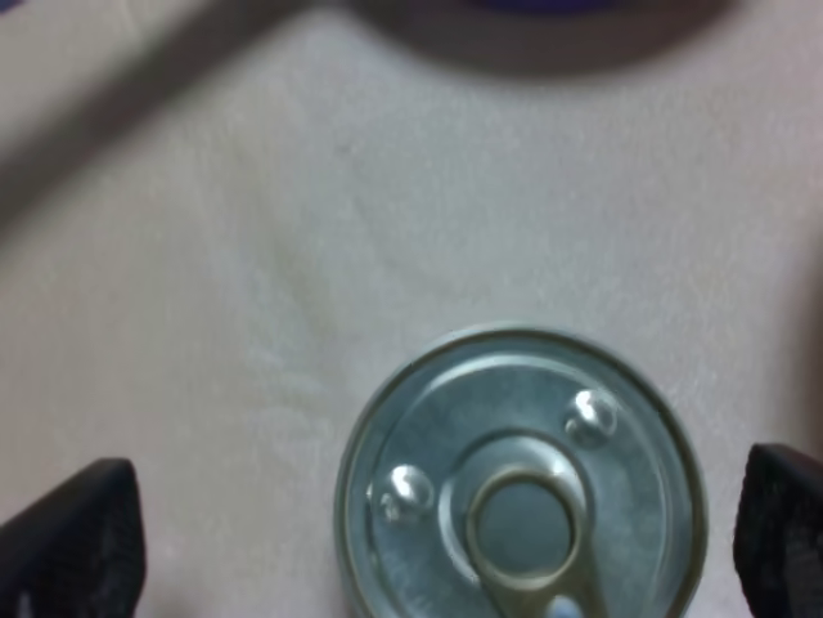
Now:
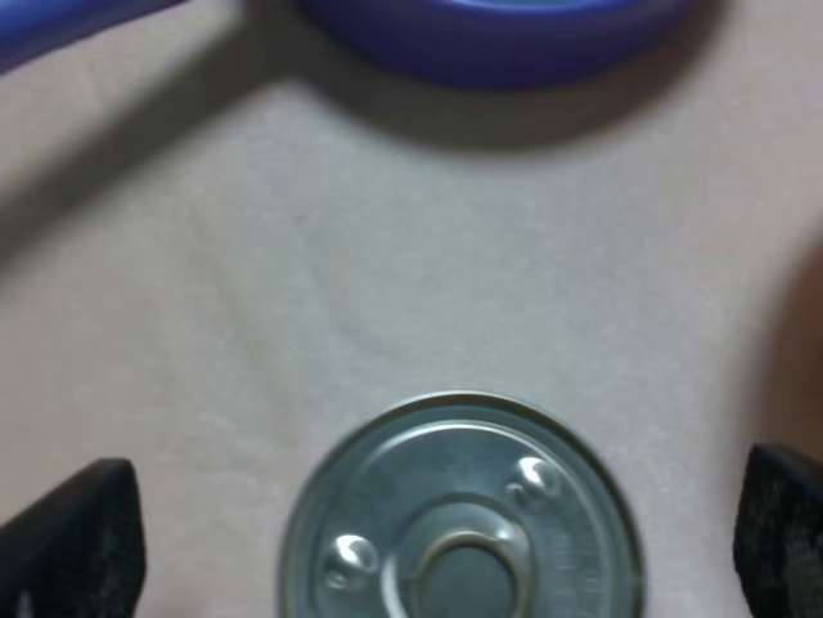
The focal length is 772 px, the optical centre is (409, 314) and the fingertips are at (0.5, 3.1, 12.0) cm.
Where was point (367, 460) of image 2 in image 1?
[421, 393]
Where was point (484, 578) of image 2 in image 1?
[540, 513]
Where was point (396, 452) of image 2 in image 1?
[451, 386]
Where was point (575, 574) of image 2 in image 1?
[633, 512]
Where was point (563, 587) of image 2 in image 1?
[621, 524]
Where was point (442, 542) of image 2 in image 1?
[498, 476]
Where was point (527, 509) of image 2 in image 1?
[584, 445]
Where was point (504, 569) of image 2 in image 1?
[561, 505]
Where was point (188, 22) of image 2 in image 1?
out of view
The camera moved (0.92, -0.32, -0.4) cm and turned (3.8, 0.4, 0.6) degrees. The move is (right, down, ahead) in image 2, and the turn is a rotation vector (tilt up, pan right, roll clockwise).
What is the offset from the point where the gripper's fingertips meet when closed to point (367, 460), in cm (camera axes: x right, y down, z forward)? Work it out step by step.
In image 1: (421, 393)
Lens distortion: small
With the camera's turn undone = (421, 393) rotated by (-3.8, -0.4, -0.6) degrees = (417, 445)
Parallax in x = 417 − 367 = 50 px
Pixels from centre = 417 − 409 = 8 px
Depth = (focal length × move right − pixels from centre × move ahead) / parallax = (772 × 0.92 − 8 × (-0.4)) / 50 = (710.24 − (-3.2)) / 50 = 713.44 / 50 = 14.3 cm
Right of the camera = (x − centre x) × depth / focal length = (367 − 409) × 14.3 / 772 = -0.8 cm
Down from the camera = (y − centre y) × depth / focal length = (460 − 314) × 14.3 / 772 = 2.7 cm
From the fingertips = (right, down, depth) − fingertips = (-0.8, 2.7, 14.3) − (0.5, 3.1, 12.0) = (-1.3, -0.4, 2.3) cm
Between the fingers? no
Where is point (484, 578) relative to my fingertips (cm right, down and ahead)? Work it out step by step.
In image 1: (540, 513)
Lens distortion: small
With the camera's turn undone = (540, 513) rotated by (-3.8, -0.4, -0.6) degrees = (539, 567)
Parallax in x = 539 − 484 = 55 px
Pixels from centre = 539 − 409 = 130 px
Depth = (focal length × move right − pixels from centre × move ahead) / parallax = (772 × 0.92 − 130 × (-0.4)) / 55 = (710.24 − (-52)) / 55 = 762.24 / 55 = 13.9 cm
Right of the camera = (x − centre x) × depth / focal length = (484 − 409) × 13.9 / 772 = 1.4 cm
Down from the camera = (y − centre y) × depth / focal length = (578 − 314) × 13.9 / 772 = 4.8 cm
From the fingertips = (right, down, depth) − fingertips = (1.4, 4.8, 13.9) − (0.5, 3.1, 12.0) = (0.9, 1.7, 1.9) cm
Between the fingers? no
